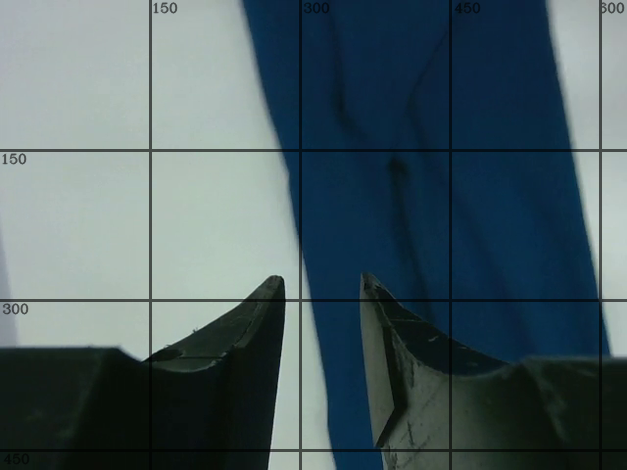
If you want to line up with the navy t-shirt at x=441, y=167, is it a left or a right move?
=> Hmm, right.
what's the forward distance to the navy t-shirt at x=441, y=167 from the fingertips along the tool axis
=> 13.3 cm more.
